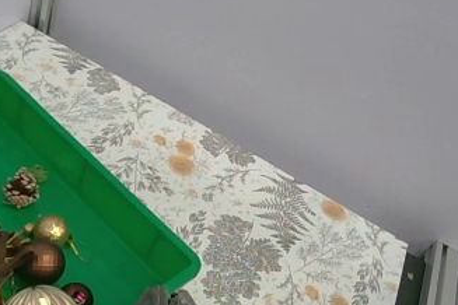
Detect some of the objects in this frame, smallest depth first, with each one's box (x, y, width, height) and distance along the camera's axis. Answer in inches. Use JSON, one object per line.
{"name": "brown ball ornament", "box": [17, 241, 49, 44], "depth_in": 21.6}
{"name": "gold ball ornament", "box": [31, 215, 39, 33], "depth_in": 23.1}
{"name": "pine cone", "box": [3, 166, 43, 42], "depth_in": 24.2}

